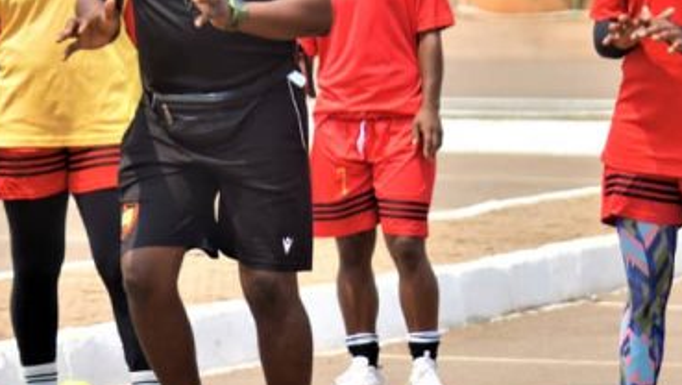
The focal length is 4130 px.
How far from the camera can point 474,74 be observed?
129ft

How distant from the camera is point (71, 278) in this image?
18063 millimetres

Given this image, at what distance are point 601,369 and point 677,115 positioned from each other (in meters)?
4.08

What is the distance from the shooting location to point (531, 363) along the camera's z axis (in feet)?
53.7

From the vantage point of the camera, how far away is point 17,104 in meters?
13.6

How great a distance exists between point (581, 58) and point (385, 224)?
27.1 metres

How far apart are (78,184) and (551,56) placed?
29.1 m

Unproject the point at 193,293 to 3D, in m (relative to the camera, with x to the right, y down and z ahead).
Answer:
(-0.62, 0.42, 17.20)

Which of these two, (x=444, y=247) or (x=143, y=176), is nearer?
(x=143, y=176)

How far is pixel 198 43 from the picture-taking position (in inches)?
447

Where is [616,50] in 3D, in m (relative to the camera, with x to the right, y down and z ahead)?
(0.79, -0.41, 11.94)

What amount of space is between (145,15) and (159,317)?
0.84 metres

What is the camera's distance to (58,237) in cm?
1370

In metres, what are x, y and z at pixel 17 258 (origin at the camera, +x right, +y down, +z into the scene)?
(-1.07, 0.22, 13.72)

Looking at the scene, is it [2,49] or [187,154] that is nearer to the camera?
[187,154]

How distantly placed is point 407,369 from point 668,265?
421cm

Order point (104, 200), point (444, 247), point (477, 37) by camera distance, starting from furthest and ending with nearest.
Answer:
point (477, 37)
point (444, 247)
point (104, 200)

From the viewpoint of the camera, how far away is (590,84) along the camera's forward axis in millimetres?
37572

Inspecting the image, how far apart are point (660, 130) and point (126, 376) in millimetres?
3924

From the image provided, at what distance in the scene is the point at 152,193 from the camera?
11.5 m

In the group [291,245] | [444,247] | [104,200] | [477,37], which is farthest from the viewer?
[477,37]

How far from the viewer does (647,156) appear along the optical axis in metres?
12.1

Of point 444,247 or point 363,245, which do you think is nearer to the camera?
point 363,245
